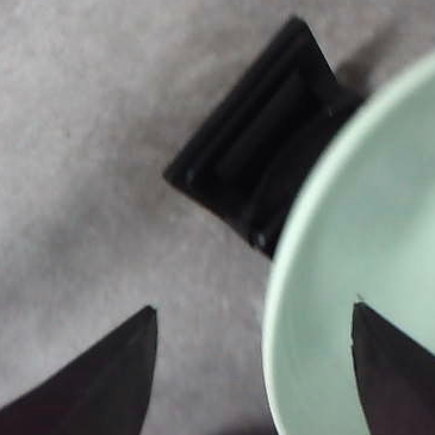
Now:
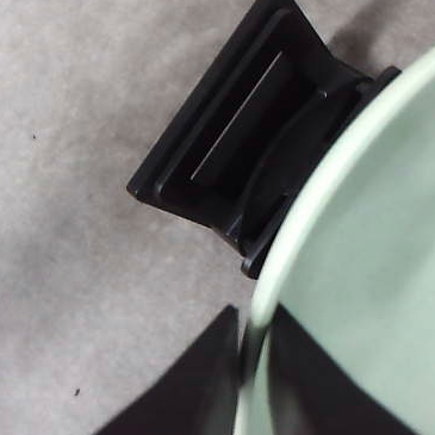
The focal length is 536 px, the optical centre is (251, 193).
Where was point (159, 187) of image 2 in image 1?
[190, 176]
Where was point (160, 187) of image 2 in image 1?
[191, 176]
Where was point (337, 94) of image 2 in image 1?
[340, 112]
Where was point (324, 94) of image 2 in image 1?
[330, 111]
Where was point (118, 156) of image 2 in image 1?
[145, 155]
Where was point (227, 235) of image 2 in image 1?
[239, 225]
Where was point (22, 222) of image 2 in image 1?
[51, 208]
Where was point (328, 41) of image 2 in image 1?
[334, 67]
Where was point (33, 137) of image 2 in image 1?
[68, 134]
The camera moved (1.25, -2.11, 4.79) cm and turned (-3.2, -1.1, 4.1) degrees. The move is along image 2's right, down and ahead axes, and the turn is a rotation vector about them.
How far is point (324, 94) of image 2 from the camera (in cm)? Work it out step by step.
Match in image 1: (330, 111)
Lens distortion: small
With the camera's turn undone = (330, 111) rotated by (3.2, 1.1, -4.1) degrees = (334, 74)
Parallax in y = 74 - 94 = -20 px
Pixels from centre = 74 - 193 = -119 px
Depth = (focal length · move down - pixels from centre · move ahead) / parallax = (536 · (-2.11) - (-119) · 4.79) / (-20) = (-1130.96 - (-570.01)) / (-20) = -560.95 / (-20) = 28.0 cm
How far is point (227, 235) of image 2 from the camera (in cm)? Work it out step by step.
Match in image 1: (239, 225)
Lens distortion: small
With the camera's turn undone = (239, 225) rotated by (3.2, 1.1, -4.1) degrees = (251, 195)
Parallax in y = 195 - 235 = -40 px
Pixels from centre = 195 - 193 = 2 px
Depth = (focal length · move down - pixels from centre · move ahead) / parallax = (536 · (-2.11) - 2 · 4.79) / (-40) = (-1130.96 - 9.58) / (-40) = -1140.54 / (-40) = 28.5 cm
